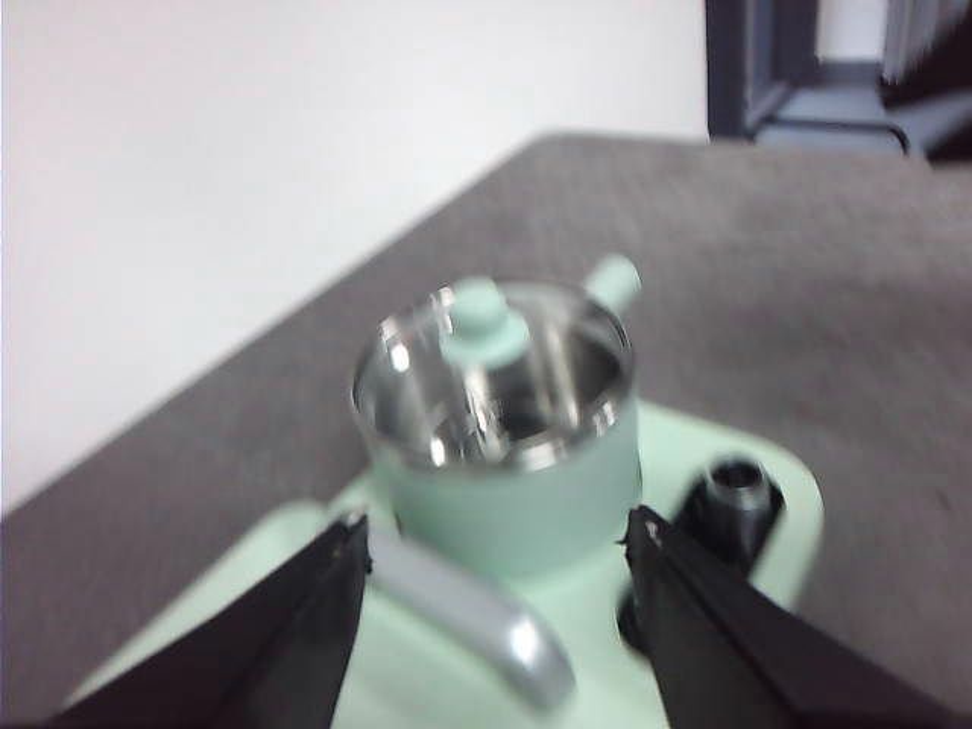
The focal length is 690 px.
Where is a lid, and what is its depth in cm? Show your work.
Location: (504, 345)
Edge pixels: (356, 373), (631, 373)
Span in the image = 631 − 356 = 275 px
Real span ≈ 15.6 cm
Distance from the camera = focal length × real span ÷ span in the image = 690 × 15.6 ÷ 275 = 39.1 cm
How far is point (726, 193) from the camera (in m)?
0.820
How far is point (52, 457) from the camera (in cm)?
60.8
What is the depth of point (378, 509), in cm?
43.1
